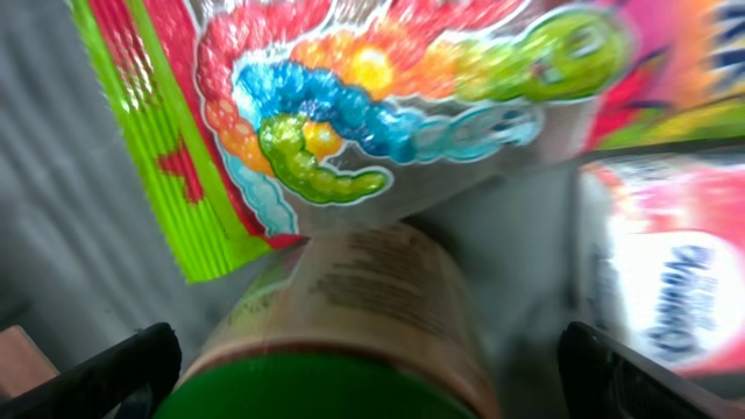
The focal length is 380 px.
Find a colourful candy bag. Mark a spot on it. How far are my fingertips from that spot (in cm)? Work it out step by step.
Where the fingertips would meet: at (369, 343), depth ≈ 9.5 cm
Colourful candy bag: at (321, 111), depth ≈ 6.8 cm
Ahead = object depth − fingertip depth = 6.8 − 9.5 = -2.7 cm
Right of the fingertips ≈ -0.8 cm
Down from the fingertips ≈ -5.2 cm
Total distance = √(ahead² + right² + down²) = √((-2.7)² + (-0.8)² + (-5.2)²) = 5.9 cm
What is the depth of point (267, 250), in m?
0.092
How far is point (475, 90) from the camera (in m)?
0.065
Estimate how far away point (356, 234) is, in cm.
9.0
